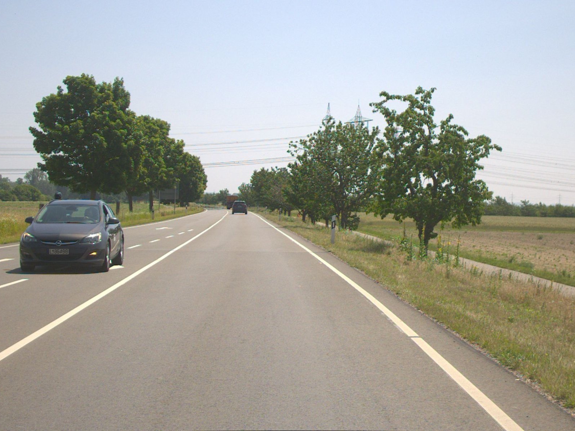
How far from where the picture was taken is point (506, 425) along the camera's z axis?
27.8 feet

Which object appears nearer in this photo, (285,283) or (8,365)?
(8,365)

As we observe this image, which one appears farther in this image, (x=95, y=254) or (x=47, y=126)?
(x=47, y=126)

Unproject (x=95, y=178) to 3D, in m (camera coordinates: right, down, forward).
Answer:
(-12.28, -2.34, 78.83)

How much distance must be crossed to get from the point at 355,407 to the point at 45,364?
3.40 metres

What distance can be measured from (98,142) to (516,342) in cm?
6565

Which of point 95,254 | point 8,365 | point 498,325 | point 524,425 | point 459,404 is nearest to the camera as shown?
point 524,425

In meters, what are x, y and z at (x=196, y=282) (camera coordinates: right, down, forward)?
(-1.65, 1.21, 22.46)

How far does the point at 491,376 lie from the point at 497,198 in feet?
93.0

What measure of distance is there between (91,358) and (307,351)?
2.19m

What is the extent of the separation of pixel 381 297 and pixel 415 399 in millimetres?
9974

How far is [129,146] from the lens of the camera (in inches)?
3068

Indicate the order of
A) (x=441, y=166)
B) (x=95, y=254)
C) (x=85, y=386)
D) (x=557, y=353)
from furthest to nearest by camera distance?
(x=441, y=166) → (x=95, y=254) → (x=557, y=353) → (x=85, y=386)

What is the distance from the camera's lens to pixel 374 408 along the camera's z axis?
9.14 metres

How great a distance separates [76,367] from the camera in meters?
11.2

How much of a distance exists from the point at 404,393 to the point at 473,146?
30.5 metres

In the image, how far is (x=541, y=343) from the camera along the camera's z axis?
13467 millimetres

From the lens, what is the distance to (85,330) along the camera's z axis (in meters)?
14.3

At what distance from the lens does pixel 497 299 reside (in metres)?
20.5

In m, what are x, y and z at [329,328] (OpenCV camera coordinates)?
(0.49, 1.34, 14.65)

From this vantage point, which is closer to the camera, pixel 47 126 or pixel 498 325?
pixel 498 325

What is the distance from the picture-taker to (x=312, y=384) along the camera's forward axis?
1013 cm

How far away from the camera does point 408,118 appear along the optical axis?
39.4 meters
